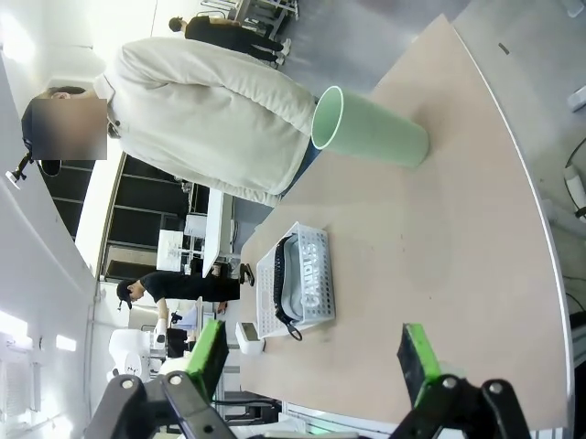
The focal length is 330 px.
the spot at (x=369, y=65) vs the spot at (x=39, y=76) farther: The spot at (x=39, y=76).
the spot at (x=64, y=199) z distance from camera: 4.20 m.
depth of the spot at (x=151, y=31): 3.25 m.
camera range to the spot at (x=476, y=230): 0.34 m.
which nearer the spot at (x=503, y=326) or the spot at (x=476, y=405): The spot at (x=476, y=405).
